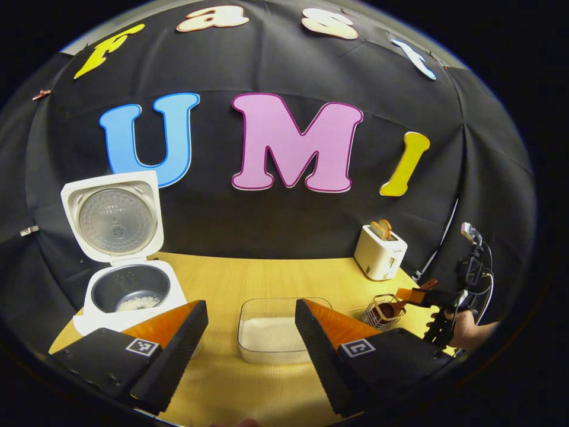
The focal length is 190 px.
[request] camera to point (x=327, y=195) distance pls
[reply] 59.9 cm.
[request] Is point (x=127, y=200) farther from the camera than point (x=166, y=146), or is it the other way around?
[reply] Point (x=166, y=146).
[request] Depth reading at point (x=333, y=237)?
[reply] 70.9 cm.
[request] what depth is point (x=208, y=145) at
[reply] 45.3 cm.
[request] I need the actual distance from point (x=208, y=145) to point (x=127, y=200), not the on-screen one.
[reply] 26.7 cm.
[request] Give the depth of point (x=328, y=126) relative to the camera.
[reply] 46.8 cm.
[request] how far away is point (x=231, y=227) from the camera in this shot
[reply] 61.7 cm.
